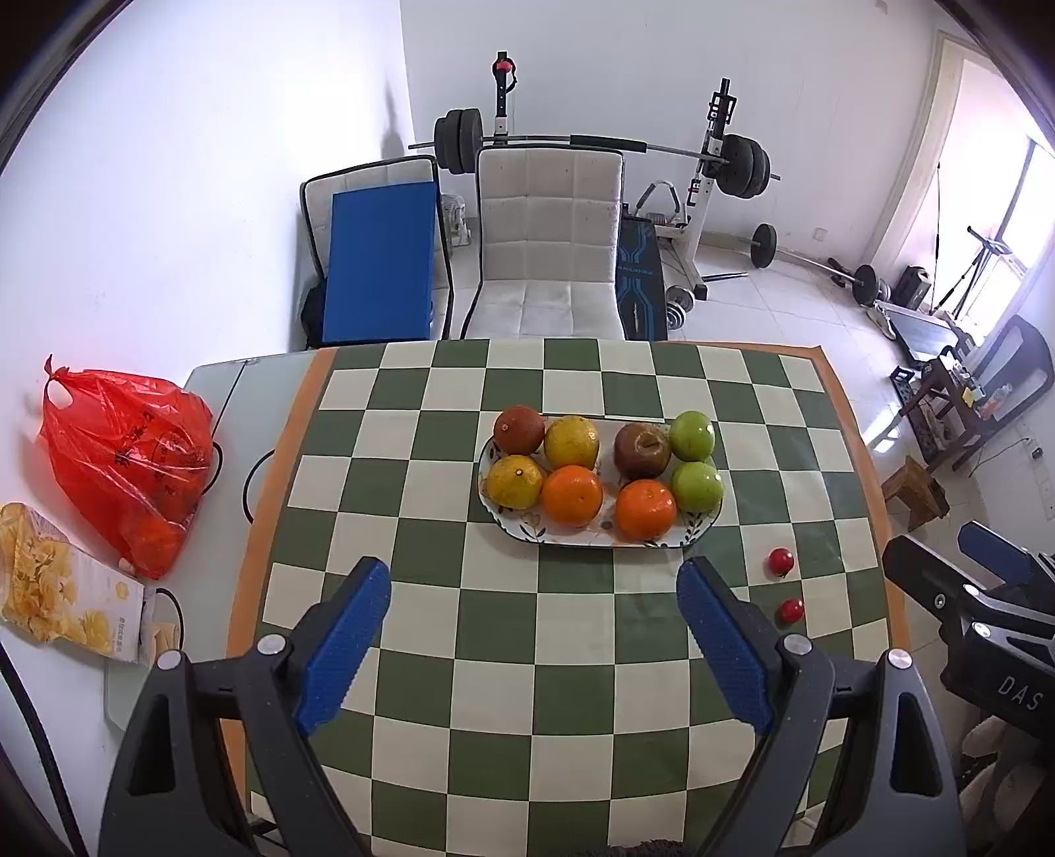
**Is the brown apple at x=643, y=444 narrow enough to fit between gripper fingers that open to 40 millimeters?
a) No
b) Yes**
a

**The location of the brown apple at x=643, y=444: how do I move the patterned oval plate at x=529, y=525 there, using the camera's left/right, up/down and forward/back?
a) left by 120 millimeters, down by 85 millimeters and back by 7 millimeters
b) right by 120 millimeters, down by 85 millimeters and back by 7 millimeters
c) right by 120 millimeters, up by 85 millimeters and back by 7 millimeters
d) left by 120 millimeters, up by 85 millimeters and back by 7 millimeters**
c

